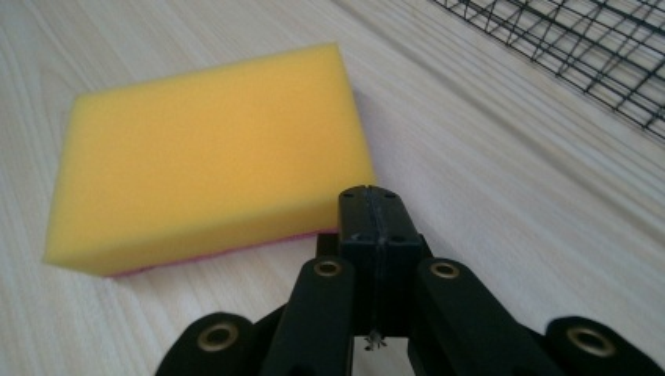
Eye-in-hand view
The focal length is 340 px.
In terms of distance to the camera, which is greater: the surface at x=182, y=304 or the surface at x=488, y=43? The surface at x=488, y=43
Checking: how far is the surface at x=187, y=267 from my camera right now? 133 mm
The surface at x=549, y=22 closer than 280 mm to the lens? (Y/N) Y
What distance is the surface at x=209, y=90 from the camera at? 130 mm
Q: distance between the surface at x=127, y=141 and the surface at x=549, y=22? 197 mm
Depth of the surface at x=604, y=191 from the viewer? 127 mm
